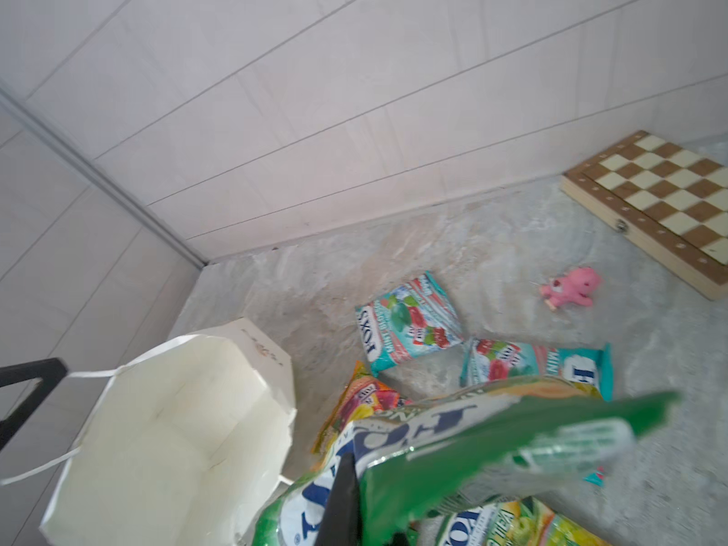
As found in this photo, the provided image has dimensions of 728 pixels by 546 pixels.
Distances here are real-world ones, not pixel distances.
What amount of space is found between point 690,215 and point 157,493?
2.346 ft

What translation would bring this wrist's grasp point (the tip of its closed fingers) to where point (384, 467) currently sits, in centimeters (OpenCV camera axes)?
(0.8, -1.1, -1.7)

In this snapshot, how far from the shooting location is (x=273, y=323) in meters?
0.617

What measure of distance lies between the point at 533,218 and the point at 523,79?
185 millimetres

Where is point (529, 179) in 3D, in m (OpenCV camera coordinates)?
(0.292, -0.151, 0.560)

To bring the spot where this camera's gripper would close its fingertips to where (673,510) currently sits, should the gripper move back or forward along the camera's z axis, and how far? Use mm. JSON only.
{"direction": "forward", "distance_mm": 169}

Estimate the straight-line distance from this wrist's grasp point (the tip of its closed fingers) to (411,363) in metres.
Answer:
0.369

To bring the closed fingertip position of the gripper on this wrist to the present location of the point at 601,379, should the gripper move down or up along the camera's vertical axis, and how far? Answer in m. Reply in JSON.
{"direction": "down", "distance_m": 0.048}

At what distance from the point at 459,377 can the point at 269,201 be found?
1.767 ft

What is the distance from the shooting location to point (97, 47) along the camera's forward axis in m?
0.515

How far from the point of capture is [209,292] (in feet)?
2.586

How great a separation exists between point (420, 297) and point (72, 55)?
694 millimetres

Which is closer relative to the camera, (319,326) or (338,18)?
(338,18)

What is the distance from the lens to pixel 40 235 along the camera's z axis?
62.2 centimetres

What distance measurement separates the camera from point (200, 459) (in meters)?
0.477

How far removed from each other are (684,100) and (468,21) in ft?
1.022

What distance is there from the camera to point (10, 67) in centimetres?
56.4

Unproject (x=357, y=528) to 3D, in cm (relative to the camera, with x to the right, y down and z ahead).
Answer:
(-0.1, 5.2, 6.3)

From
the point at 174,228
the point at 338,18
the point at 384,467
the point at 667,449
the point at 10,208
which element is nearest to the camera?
the point at 384,467

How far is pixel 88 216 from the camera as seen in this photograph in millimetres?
697

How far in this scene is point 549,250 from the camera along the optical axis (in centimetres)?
45.5

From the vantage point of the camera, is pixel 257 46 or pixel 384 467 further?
pixel 257 46

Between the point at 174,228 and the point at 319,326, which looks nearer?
the point at 319,326

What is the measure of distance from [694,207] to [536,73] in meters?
0.249

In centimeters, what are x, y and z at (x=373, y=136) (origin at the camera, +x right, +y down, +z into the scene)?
(1.4, -22.0, 55.2)

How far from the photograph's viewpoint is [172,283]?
0.845 m

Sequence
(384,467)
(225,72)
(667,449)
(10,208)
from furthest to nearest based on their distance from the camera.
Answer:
(10,208) > (225,72) > (667,449) > (384,467)
